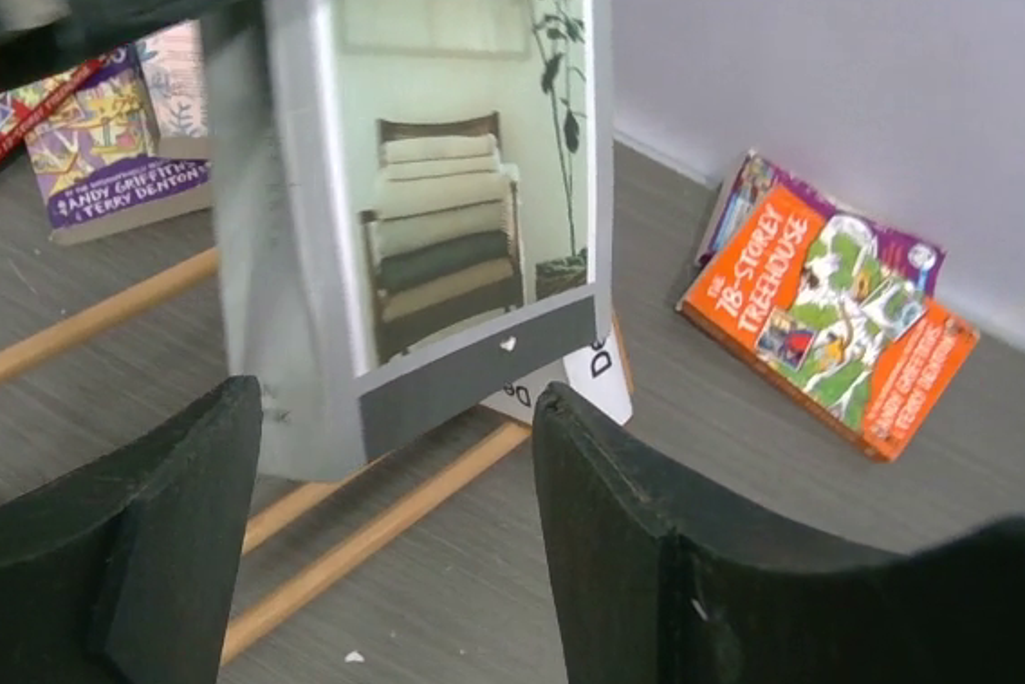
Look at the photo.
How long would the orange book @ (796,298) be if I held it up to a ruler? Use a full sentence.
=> The object referred to as the orange book @ (796,298) is roughly 19.8 centimeters long.
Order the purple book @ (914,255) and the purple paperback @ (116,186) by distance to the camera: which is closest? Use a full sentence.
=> Between the purple book @ (914,255) and the purple paperback @ (116,186), the lens is nearest to the purple paperback.
